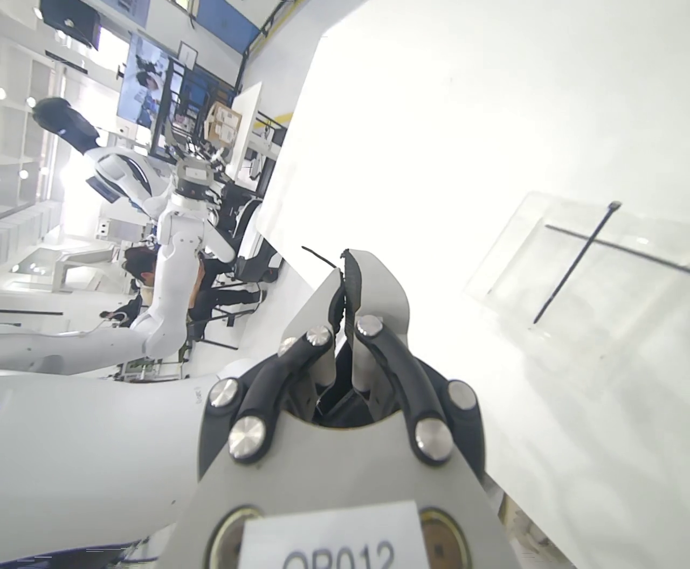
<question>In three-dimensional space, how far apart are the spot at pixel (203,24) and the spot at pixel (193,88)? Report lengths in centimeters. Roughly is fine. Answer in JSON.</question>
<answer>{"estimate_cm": 114}</answer>
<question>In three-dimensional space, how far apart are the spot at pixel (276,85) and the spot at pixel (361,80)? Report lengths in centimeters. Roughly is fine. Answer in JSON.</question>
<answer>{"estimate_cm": 331}</answer>
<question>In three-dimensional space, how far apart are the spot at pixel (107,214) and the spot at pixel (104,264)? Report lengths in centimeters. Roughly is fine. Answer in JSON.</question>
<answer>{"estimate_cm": 99}</answer>
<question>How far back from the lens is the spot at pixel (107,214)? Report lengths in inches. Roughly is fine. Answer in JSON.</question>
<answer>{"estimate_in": 170}</answer>
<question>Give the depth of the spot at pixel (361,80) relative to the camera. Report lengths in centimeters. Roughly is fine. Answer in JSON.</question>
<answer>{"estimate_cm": 47}</answer>
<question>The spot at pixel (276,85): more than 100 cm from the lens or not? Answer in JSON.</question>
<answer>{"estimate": true}</answer>
